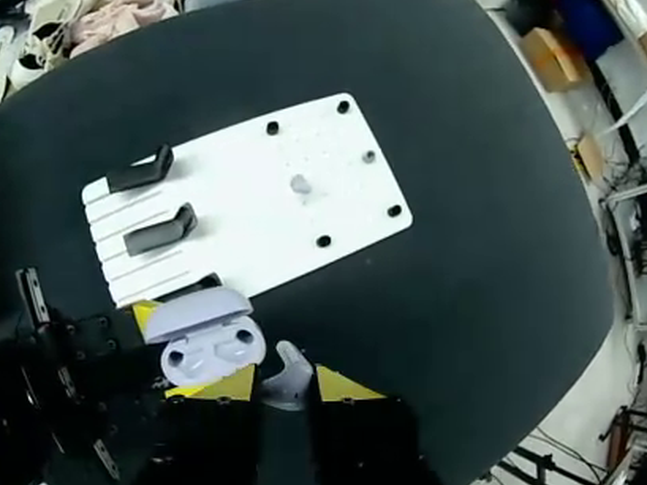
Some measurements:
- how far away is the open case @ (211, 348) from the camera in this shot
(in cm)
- 13.8 cm
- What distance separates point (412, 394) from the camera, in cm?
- 32.2 cm
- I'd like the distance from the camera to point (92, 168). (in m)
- 0.272 m
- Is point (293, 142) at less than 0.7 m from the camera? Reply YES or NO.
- YES
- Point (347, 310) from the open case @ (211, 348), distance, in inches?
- 7.6 in
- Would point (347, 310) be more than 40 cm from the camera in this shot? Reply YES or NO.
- NO
